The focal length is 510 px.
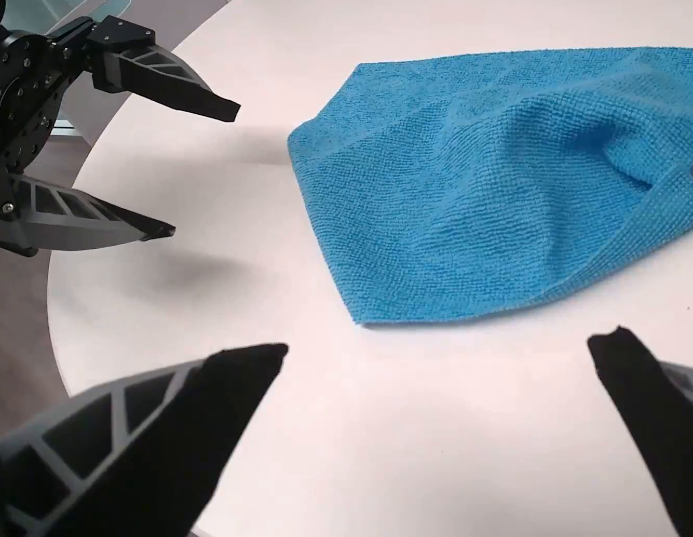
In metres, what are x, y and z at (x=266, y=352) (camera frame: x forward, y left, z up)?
(0.108, 0.017, -0.017)

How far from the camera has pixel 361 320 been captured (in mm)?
228

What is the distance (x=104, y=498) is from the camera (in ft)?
0.223

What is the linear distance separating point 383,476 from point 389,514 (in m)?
0.014

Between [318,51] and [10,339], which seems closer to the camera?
[318,51]

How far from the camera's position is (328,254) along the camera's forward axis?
0.265 meters

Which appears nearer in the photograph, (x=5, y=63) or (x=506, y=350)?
(x=506, y=350)

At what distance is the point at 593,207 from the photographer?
0.677 ft

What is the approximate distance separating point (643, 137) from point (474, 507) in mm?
158

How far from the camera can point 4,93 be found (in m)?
0.247

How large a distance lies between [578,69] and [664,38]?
0.187 ft

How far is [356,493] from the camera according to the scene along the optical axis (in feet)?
0.618

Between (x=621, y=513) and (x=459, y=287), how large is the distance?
10.7 centimetres

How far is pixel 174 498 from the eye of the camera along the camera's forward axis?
3.26 inches

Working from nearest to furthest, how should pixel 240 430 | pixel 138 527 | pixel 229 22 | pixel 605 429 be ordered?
pixel 138 527
pixel 240 430
pixel 605 429
pixel 229 22

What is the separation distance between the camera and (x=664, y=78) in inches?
8.99

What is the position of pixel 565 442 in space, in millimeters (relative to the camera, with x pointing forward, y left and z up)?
(163, -72, -60)

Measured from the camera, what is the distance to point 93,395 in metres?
0.082

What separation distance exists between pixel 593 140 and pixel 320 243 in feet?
0.481

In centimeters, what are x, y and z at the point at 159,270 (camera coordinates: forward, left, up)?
(33.8, 12.1, -0.2)

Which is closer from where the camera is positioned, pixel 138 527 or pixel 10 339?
pixel 138 527

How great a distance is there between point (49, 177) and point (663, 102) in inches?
123.45

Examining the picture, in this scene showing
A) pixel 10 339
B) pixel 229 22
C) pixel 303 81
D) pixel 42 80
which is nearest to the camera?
pixel 42 80
